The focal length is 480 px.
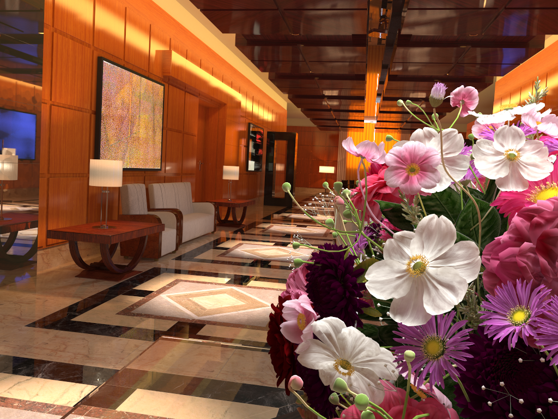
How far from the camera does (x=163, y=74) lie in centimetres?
815

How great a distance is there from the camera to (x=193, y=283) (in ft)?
17.0

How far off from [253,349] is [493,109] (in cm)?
1372

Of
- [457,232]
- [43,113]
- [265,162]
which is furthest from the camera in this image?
[265,162]

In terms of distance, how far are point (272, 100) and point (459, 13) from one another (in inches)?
481

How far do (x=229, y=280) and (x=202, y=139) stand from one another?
21.7 feet

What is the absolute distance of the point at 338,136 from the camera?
2735cm

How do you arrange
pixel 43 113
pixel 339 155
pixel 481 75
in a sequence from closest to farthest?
1. pixel 43 113
2. pixel 481 75
3. pixel 339 155

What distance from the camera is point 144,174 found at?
25.4ft

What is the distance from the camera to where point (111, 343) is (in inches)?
132

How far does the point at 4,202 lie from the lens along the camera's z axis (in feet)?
15.2

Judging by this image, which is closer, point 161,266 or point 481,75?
point 161,266

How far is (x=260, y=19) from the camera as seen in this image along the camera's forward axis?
659 centimetres

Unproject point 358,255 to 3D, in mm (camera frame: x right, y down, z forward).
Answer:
(87, 72, 530)

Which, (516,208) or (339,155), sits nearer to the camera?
(516,208)

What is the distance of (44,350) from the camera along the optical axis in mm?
3183

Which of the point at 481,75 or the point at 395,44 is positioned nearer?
the point at 395,44

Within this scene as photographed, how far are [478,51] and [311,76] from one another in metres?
3.97

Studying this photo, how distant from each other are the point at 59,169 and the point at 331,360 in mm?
5740

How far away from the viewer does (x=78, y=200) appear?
19.5 feet

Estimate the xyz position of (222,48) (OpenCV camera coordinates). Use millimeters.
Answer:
(-1355, -3373, 11494)

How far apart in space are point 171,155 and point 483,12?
5.49 meters

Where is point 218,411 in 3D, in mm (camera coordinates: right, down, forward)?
(-131, 478, 1047)
